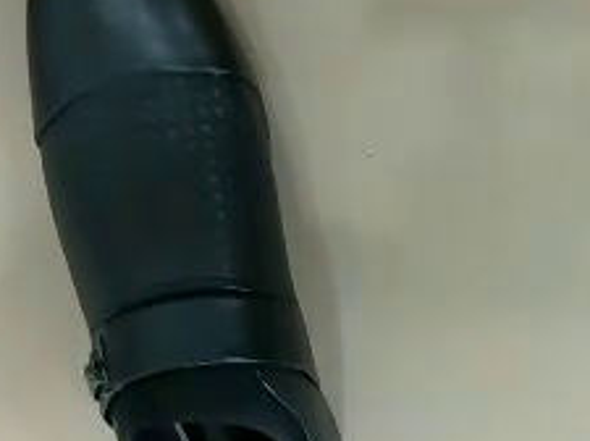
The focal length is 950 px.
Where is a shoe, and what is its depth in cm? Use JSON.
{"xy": [142, 87], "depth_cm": 30.5}
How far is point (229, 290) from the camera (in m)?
0.299
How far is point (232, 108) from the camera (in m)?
0.313
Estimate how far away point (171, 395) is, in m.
0.288
